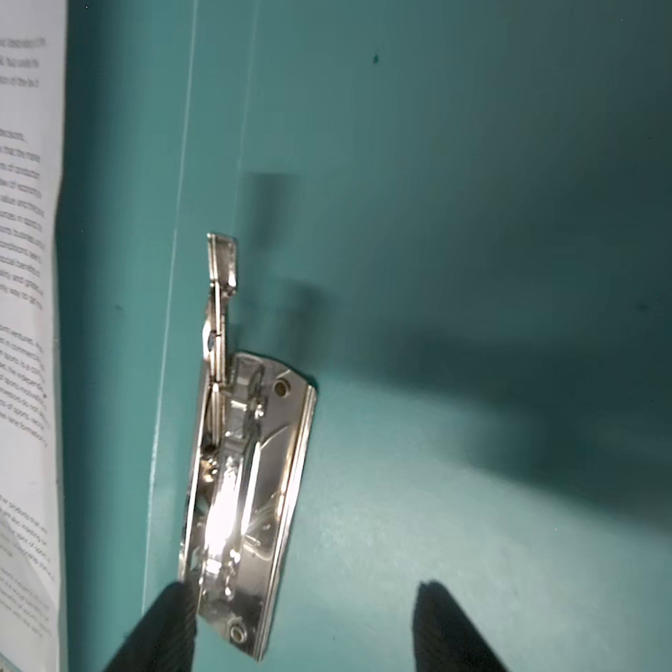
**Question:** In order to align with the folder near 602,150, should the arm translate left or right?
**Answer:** right

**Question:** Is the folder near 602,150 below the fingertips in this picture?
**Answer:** no

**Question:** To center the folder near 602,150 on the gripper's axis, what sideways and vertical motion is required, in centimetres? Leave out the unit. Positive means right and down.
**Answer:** [5.9, -7.7]

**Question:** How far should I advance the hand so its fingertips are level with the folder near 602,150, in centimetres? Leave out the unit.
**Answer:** 3.5

